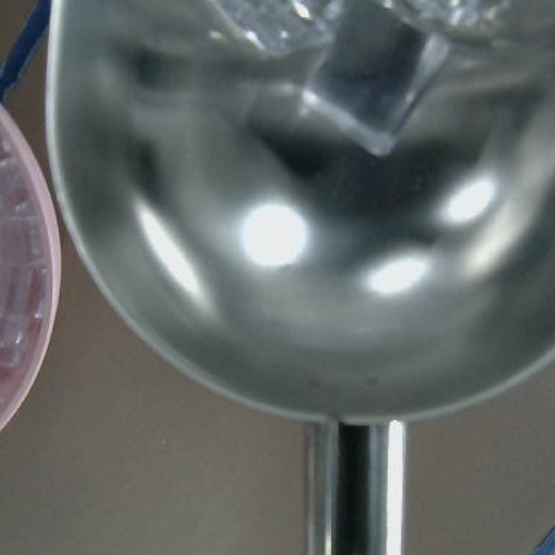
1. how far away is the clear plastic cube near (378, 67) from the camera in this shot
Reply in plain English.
It's about 143 mm away.
